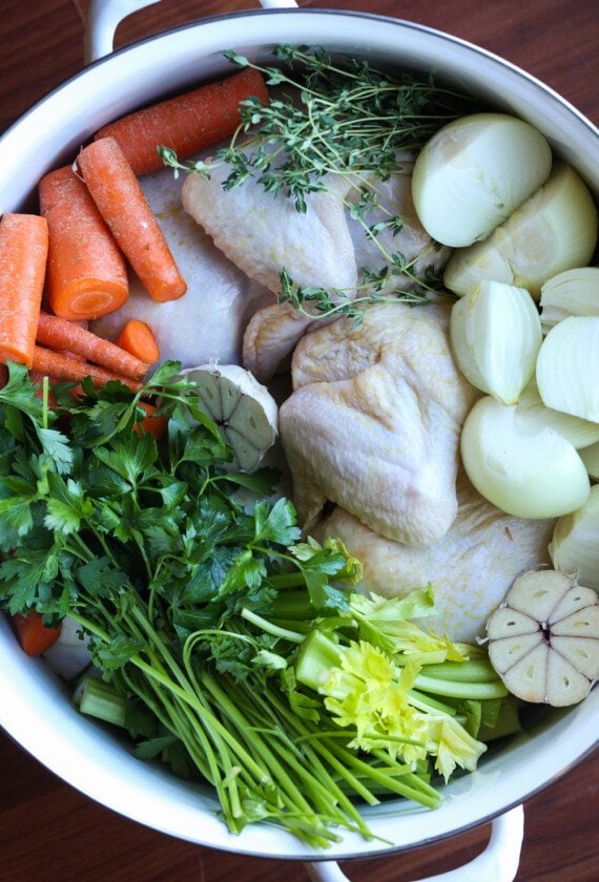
> What does the peeled white onion at (477,175) measure across, in mm? Number only.
70
> Judging by the image, how wide do you think the carrot at (184,121) is, in mm? Number only.
29
> What's the actual width across the raw chicken piece at (378,421), in mm? Number only.
89
> Can you tell how far the raw chicken piece at (378,421) is from the camera, in mm? Number only.
685
> Give me the depth of the peeled white onion at (477,175). In mm, please. Number only.
666
